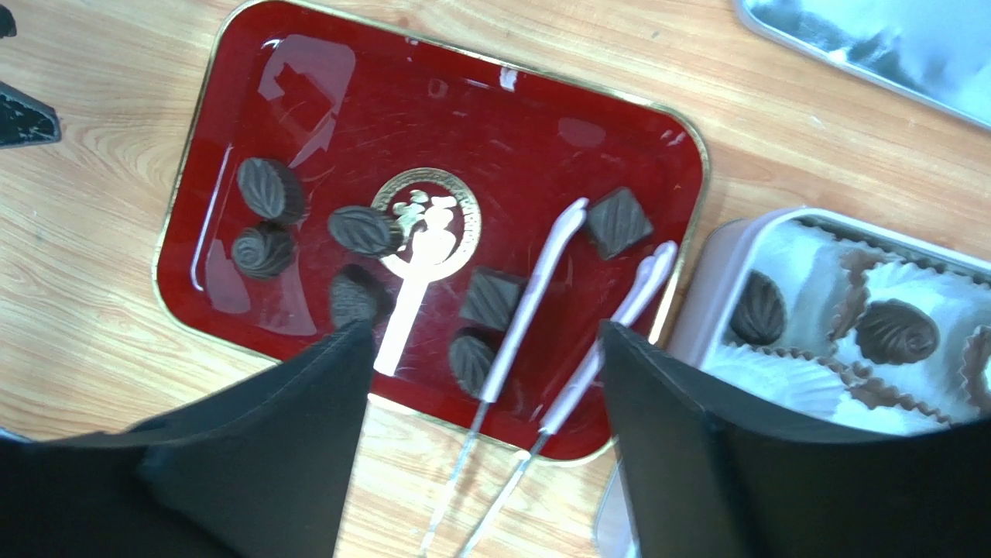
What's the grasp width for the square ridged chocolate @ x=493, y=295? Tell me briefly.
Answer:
Just about 23mm.
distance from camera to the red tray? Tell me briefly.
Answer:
It's 250mm away.
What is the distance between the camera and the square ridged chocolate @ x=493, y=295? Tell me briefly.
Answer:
230mm from the camera.
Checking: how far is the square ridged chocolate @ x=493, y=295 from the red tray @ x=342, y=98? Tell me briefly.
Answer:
~126mm
